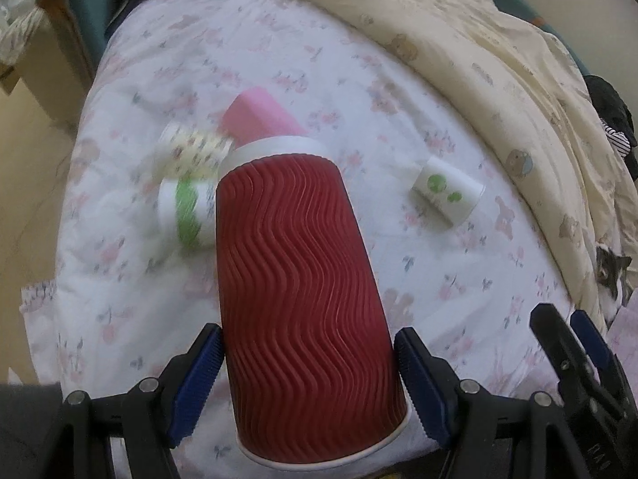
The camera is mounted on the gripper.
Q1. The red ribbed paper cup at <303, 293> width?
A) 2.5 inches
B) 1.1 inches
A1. A) 2.5 inches

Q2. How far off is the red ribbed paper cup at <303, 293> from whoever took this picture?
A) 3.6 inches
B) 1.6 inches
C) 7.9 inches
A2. A) 3.6 inches

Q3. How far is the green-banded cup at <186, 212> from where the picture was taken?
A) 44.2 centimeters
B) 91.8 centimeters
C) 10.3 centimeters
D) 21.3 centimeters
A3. D) 21.3 centimeters

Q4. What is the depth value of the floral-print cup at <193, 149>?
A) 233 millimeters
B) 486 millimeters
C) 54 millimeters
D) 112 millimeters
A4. A) 233 millimeters

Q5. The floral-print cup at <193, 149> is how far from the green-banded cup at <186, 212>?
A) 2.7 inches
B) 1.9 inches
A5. A) 2.7 inches

